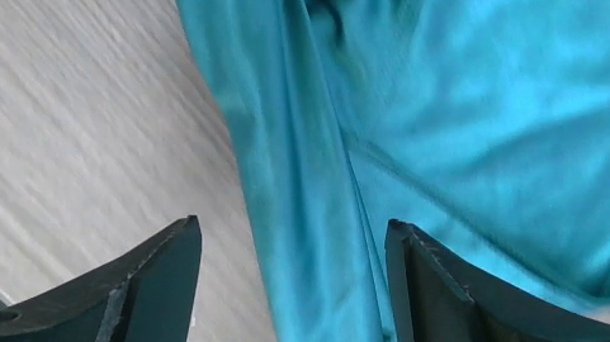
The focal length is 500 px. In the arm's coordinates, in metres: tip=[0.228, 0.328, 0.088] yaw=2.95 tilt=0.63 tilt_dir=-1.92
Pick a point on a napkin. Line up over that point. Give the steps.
Napkin: pixel (505, 62)
Where the gripper would land: (280, 183)
Offset right in the image: about 0.098 m
Offset up in the image: about 0.050 m
Image right, in the arm's axes = (cos(yaw), sin(yaw)) = (cos(2.95), sin(2.95)) = (-0.982, 0.190)
Image up, in the arm's axes = (-sin(yaw), cos(yaw)) = (-0.190, -0.982)
Move = offset right * image right + offset up * image up = 0.098 * (-0.982, 0.190) + 0.050 * (-0.190, -0.982) = (-0.106, -0.030) m
New position = tip + move = (0.228, 0.328) + (-0.106, -0.030) = (0.122, 0.298) m
Distance to move = sqrt((-0.106)^2 + (-0.030)^2) = 0.110 m
Lined up before the move (within 0.02 m)? 0.110 >= 0.02, so no
